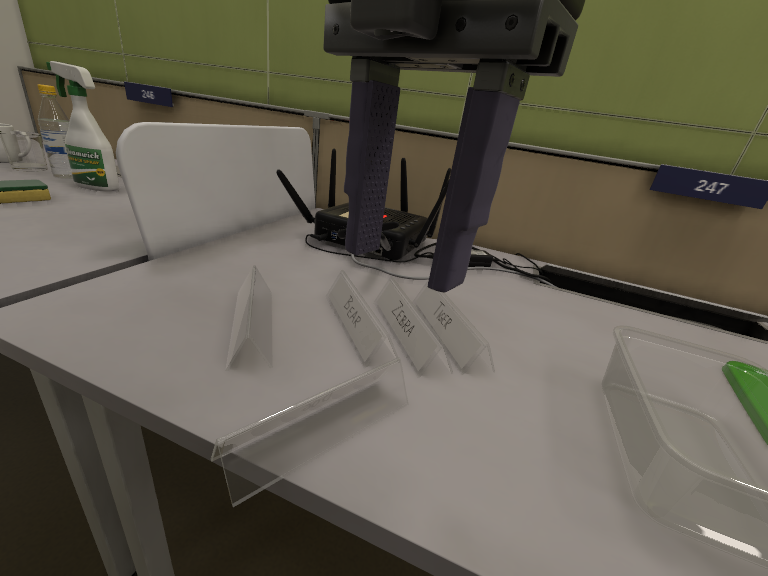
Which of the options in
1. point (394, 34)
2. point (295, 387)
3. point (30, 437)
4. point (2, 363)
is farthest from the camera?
point (2, 363)

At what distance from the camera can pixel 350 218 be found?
0.715ft

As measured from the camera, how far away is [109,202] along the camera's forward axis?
0.801m

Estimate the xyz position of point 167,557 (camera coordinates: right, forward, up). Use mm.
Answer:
(-437, 708, -544)

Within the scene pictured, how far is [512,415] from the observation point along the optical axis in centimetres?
36.3

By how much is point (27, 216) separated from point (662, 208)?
49.50 inches

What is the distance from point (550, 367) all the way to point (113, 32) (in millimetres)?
1565

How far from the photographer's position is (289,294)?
0.529 m

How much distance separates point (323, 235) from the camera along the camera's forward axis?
727 millimetres

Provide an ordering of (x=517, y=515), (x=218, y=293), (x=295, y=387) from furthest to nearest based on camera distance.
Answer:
1. (x=218, y=293)
2. (x=295, y=387)
3. (x=517, y=515)

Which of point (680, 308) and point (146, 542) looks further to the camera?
point (680, 308)

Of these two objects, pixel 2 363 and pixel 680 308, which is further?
pixel 2 363

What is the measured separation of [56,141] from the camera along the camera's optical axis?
882mm

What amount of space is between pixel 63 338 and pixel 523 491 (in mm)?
478

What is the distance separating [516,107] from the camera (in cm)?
16.2

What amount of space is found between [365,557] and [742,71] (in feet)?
4.355

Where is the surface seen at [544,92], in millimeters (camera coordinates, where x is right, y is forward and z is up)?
(354, 773, 431)

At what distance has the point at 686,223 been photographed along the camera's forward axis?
2.386 feet

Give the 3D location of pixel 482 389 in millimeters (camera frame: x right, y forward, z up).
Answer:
(110, 393, -114)

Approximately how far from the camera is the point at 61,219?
2.201 feet

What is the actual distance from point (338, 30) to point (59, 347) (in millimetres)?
410

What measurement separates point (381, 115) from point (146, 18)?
133.2 centimetres
